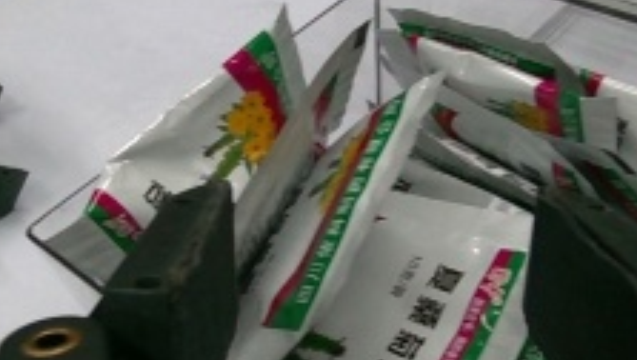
### How far is the spot at x=344, y=207 from me, looking through this camera?
a. 33.7 centimeters b. 8.0 centimeters c. 20.9 centimeters d. 12.9 centimeters
d

### Could you check if the spot at x=535, y=18 is closer to the camera than 40 centimeters?
a. No b. Yes
b

### Find the distance between the spot at x=495, y=104 and the camera.
a. 6.7 centimeters b. 11.4 centimeters c. 4.0 centimeters d. 19.3 centimeters
d

### Need to know the nearer one: the spot at x=352, y=227 or the spot at x=58, y=141.
a. the spot at x=58, y=141 b. the spot at x=352, y=227
b

### what depth is the sachets at x=441, y=310 at
a. 7.9 centimeters b. 13.7 centimeters c. 23.8 centimeters
b

